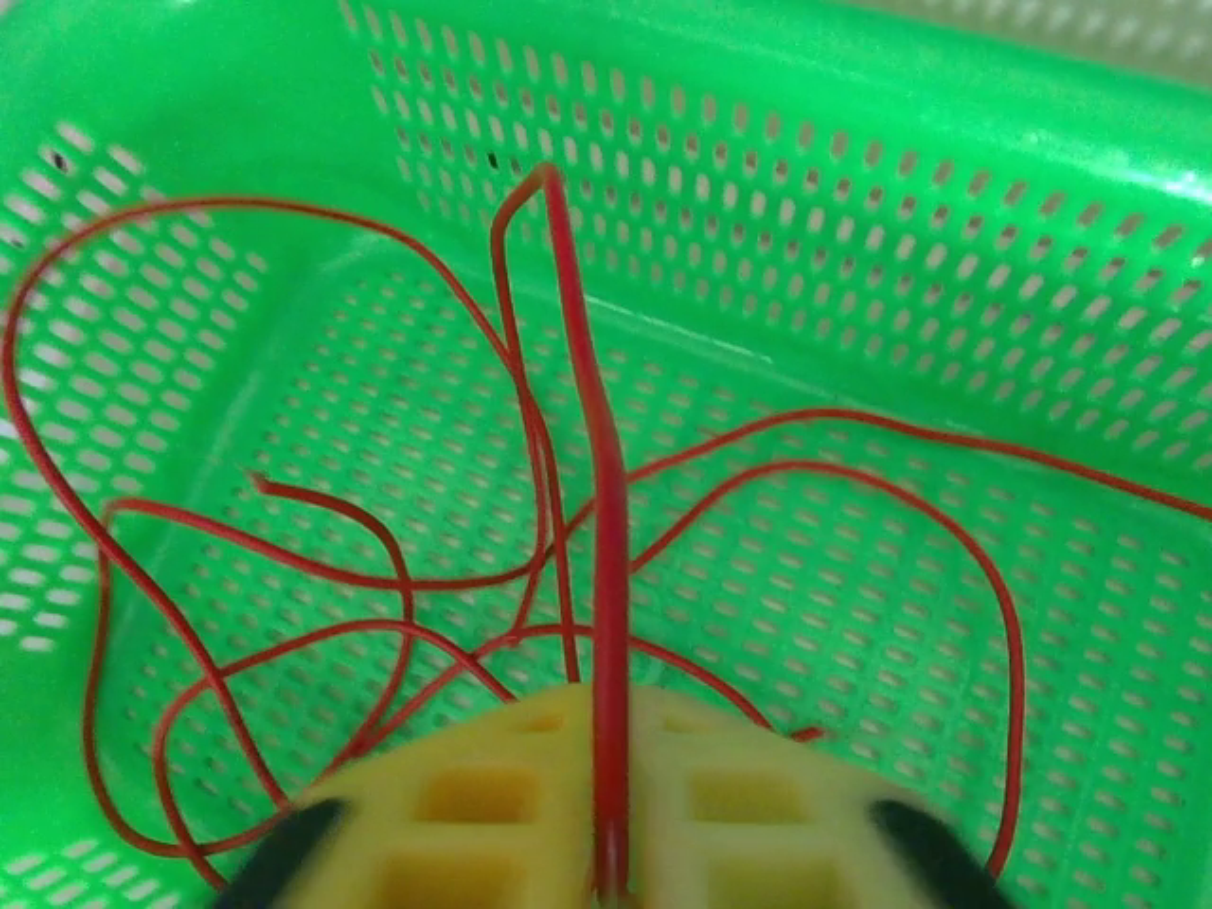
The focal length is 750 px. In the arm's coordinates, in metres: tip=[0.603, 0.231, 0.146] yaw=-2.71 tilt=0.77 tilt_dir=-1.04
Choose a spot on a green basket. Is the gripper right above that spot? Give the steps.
Green basket: at (839, 207)
Spot straight below the gripper: (650, 701)
Offset right in the picture ≈ 0.047 m
Offset up in the picture ≈ 0.109 m
Picture right, in the arm's axes = (cos(yaw), sin(yaw)) = (cos(-2.71), sin(-2.71)) = (-0.908, -0.418)
Picture up, in the arm's axes = (-sin(yaw), cos(yaw)) = (0.418, -0.908)
Move = offset right × picture right + offset up × picture up = 0.047 × (-0.908, -0.418) + 0.109 × (0.418, -0.908) = (0.003, -0.119) m
New position = tip + move = (0.603, 0.231) + (0.003, -0.119) = (0.606, 0.112) m
Distance to move = √(0.003² + (-0.119)²) = 0.119 m
Lined up (within 0.02 m)? 0.119 ≥ 0.02, so no
